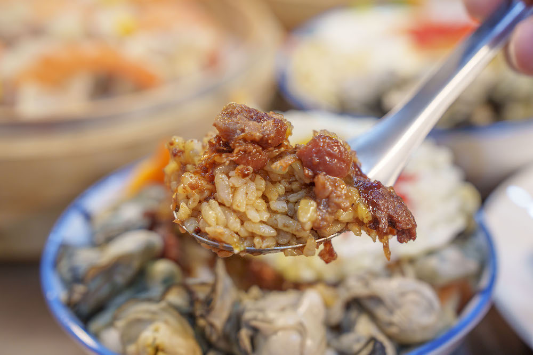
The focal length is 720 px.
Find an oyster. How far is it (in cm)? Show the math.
Position in the image: (398, 306)
Edge pixels: (341, 283), (448, 325)
Apparent size = √((448 − 341)² + (325 − 283)²) = 115 px
Physical size ≈ 3.5 cm
Depth = focal length × physical size / apparent size = 720 × 3.5 / 115 = 21.9 cm
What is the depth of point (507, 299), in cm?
24.2
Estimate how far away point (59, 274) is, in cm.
23.5
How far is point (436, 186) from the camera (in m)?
0.281
